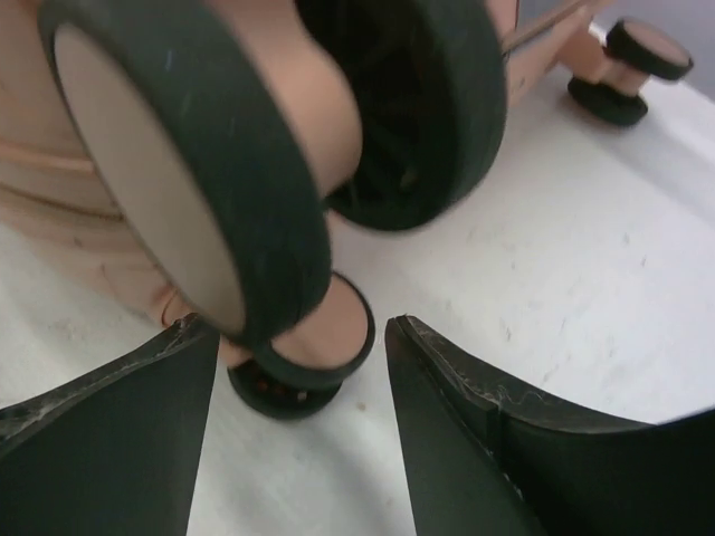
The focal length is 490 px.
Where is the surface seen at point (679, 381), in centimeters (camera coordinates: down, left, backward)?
(6.0, -16.8, -27.0)

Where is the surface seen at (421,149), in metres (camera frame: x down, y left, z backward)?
(-0.020, -0.010, -0.081)

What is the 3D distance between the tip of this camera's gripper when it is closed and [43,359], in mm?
144

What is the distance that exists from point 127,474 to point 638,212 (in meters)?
0.336

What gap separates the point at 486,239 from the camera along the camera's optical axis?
0.291m

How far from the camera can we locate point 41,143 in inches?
4.23

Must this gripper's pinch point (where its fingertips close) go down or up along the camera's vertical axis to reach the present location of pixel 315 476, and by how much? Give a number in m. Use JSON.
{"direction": "down", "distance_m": 0.073}

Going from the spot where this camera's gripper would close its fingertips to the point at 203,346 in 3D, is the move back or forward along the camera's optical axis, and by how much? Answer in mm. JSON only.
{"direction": "back", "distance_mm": 22}

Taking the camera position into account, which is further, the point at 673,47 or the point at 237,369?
the point at 673,47

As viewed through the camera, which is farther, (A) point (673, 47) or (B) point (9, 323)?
(A) point (673, 47)

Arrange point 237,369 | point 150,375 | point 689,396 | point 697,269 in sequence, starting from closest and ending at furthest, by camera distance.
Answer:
1. point 150,375
2. point 237,369
3. point 689,396
4. point 697,269

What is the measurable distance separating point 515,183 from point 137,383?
0.278 metres

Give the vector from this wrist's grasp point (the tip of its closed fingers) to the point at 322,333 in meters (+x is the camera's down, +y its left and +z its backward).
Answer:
(0.007, -0.004, -0.039)

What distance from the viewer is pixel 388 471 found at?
0.717ft

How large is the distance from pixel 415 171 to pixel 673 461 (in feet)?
0.184

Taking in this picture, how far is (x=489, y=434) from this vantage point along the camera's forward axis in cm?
7.0

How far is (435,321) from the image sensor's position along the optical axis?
0.850 feet

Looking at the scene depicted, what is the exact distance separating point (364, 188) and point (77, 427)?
64mm

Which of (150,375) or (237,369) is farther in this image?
(237,369)

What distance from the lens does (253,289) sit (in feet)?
0.213

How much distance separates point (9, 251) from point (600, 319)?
31.7cm

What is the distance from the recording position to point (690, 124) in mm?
374

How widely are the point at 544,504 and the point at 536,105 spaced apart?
1.128ft

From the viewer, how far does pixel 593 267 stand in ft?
0.968

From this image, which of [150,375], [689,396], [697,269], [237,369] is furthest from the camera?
[697,269]

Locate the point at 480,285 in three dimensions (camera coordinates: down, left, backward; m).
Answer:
(0.009, -0.067, -0.275)

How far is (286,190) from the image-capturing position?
61 mm
